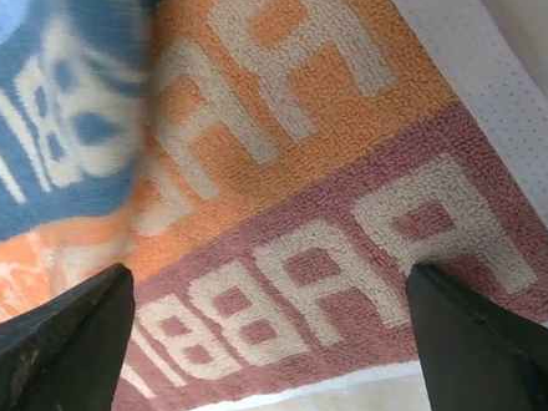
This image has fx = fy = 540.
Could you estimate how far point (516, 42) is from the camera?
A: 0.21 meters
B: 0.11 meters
B

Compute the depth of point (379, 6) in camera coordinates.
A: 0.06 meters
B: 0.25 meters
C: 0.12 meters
C

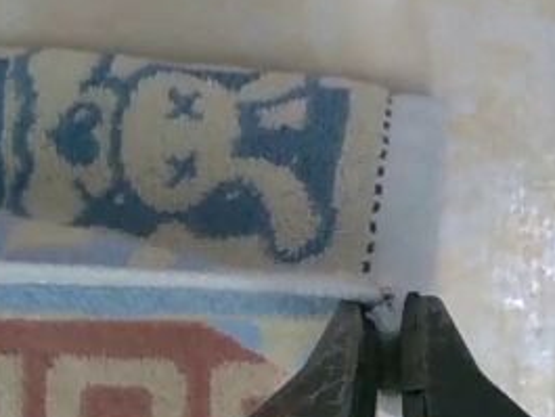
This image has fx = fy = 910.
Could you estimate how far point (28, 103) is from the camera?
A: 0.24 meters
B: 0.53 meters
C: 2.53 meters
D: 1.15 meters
A

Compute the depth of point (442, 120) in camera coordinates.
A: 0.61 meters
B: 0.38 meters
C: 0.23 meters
C

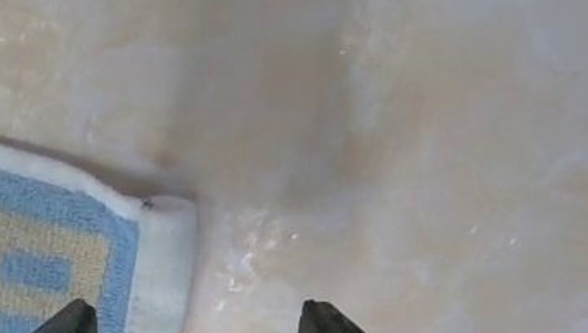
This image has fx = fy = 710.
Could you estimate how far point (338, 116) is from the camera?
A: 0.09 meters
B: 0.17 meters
B

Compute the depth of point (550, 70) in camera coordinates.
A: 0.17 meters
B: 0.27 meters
A

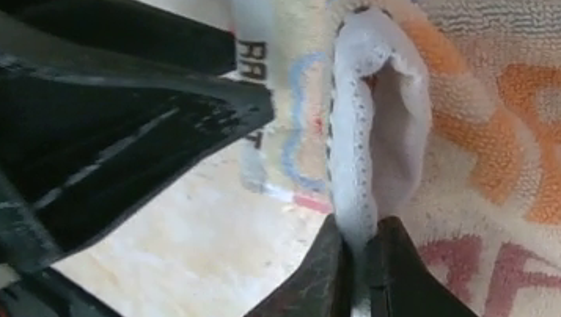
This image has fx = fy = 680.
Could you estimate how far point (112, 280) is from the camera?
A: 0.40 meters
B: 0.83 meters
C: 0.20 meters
A

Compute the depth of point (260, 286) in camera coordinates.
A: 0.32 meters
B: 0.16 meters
A

